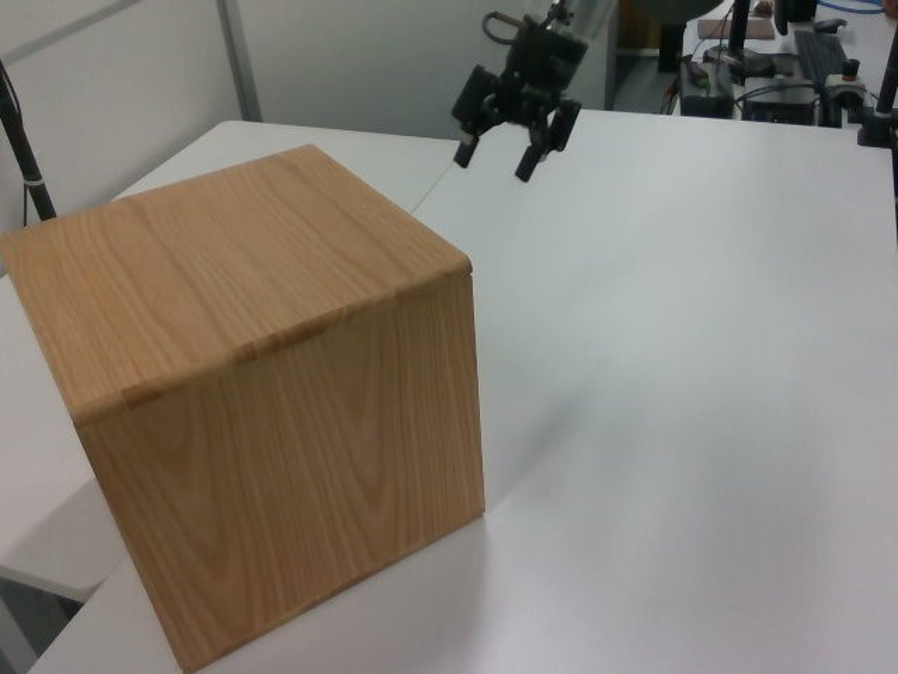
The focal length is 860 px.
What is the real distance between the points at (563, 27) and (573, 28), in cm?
1.0
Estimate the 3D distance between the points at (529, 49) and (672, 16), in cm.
16.4
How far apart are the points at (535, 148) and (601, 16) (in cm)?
16.8
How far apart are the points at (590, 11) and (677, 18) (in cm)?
11.3
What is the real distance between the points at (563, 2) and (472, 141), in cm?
16.7
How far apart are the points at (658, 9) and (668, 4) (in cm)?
1.1
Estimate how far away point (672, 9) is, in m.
0.750
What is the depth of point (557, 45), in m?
0.864
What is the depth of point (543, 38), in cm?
86.4
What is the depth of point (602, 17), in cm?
85.7
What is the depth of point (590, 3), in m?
0.840
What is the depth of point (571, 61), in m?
0.880
